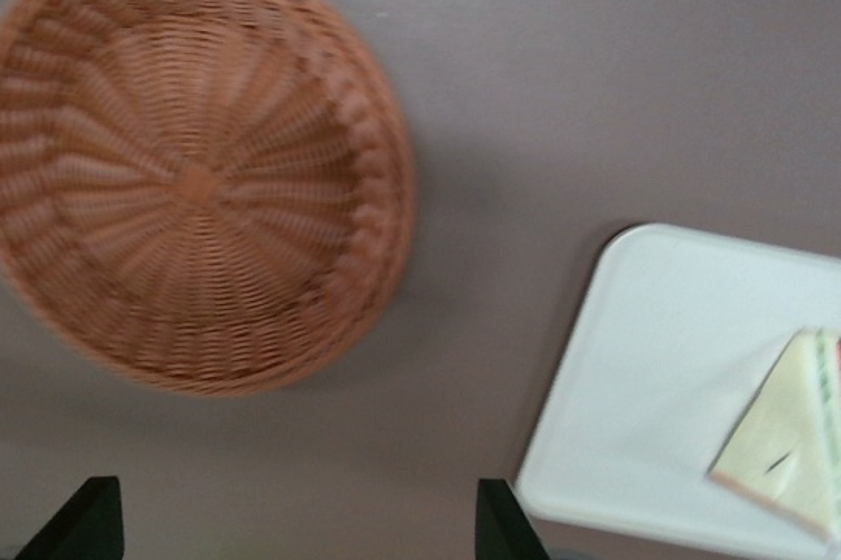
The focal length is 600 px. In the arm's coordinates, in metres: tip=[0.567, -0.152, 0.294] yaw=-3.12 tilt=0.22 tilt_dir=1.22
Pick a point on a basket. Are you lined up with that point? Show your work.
Basket: pixel (191, 165)
Spot straight below the gripper: (359, 228)
Offset right in the picture ≈ -0.120 m
Offset up in the picture ≈ 0.041 m
Picture right, in the arm's axes = (cos(yaw), sin(yaw)) = (cos(-3.12), sin(-3.12)) = (-1.000, -0.022)
Picture up, in the arm's axes = (-sin(yaw), cos(yaw)) = (0.022, -1.000)
Move = offset right · picture right + offset up · picture up = -0.120 · (-1.000, -0.022) + 0.041 · (0.022, -1.000) = (0.121, -0.038) m
Goal = tip + move = (0.567, -0.152) + (0.121, -0.038) = (0.688, -0.190) m
Distance to move = √(0.121² + (-0.038)²) = 0.127 m
Lined up (within 0.02 m)? 0.127 ≥ 0.02, so no
